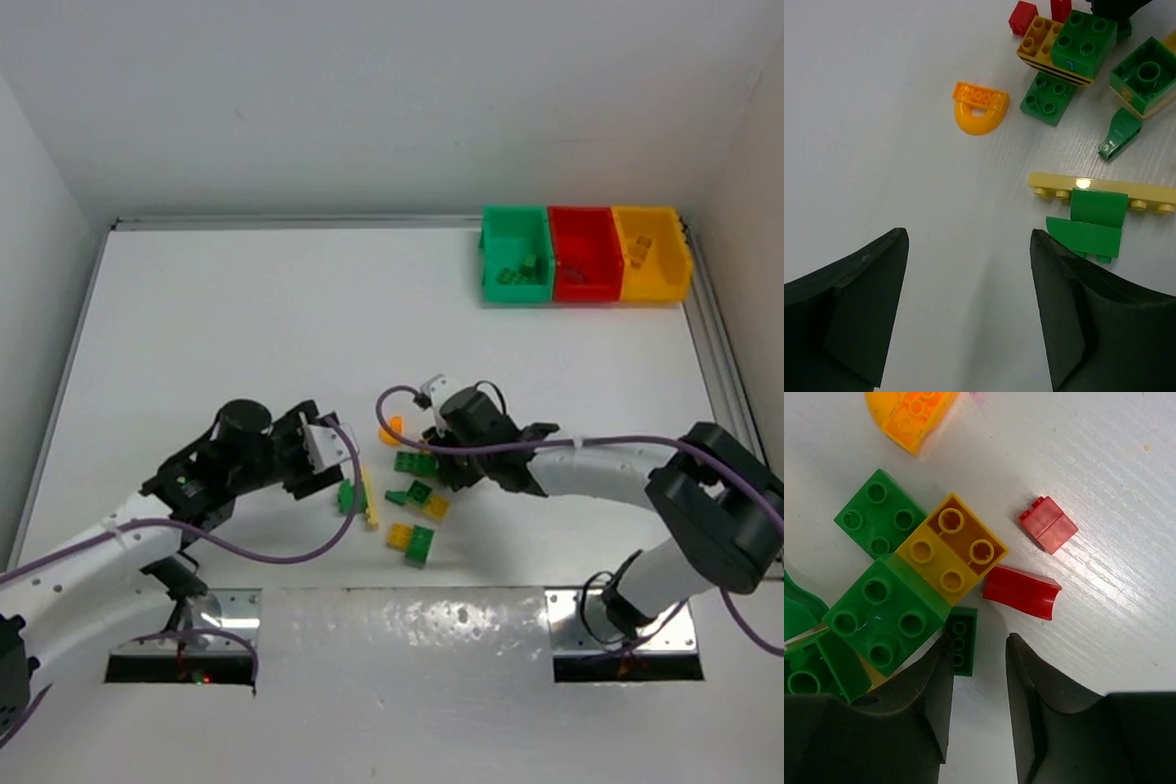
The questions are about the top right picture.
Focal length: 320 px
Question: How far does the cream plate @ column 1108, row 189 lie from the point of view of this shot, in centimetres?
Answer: 20.5 centimetres

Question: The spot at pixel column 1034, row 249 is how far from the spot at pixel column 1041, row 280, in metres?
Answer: 0.020 metres

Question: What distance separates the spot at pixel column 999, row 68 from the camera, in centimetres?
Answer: 27.4 centimetres

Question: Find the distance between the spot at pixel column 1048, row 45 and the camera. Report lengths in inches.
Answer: 9.1 inches

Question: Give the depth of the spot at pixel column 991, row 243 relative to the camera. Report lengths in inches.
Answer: 10.1 inches

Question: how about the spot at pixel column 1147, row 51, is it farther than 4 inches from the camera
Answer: yes

